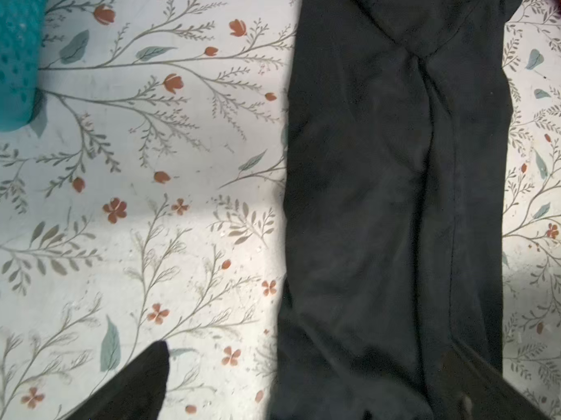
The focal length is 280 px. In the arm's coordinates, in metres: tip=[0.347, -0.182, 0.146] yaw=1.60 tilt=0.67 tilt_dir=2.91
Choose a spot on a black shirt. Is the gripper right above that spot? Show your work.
Black shirt: at (390, 207)
Where the gripper would land: (268, 297)
Offset right in the picture ≈ 0.101 m
Offset up in the picture ≈ 0.068 m
Picture right, in the arm's axes = (cos(yaw), sin(yaw)) = (cos(1.60), sin(1.60)) = (-0.029, 1.000)
Picture up, in the arm's axes = (-sin(yaw), cos(yaw)) = (-1.000, -0.029)
Move = offset right × picture right + offset up × picture up = 0.101 × (-0.029, 1.000) + 0.068 × (-1.000, -0.029) = (-0.071, 0.099) m
New position = tip + move = (0.347, -0.182) + (-0.071, 0.099) = (0.276, -0.083) m
Distance to move = √((-0.071)² + 0.099²) = 0.122 m
Lined up (within 0.02 m)? 0.122 ≥ 0.02, so no
